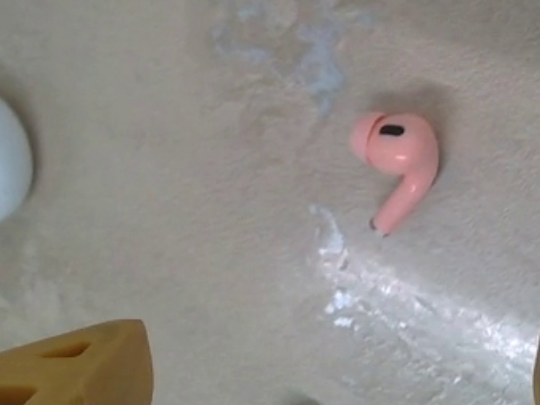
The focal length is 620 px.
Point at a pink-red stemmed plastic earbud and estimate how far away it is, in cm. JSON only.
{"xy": [397, 143], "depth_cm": 14.1}
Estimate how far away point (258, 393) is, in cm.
19.2
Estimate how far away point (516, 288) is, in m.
0.15
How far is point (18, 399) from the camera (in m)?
0.07
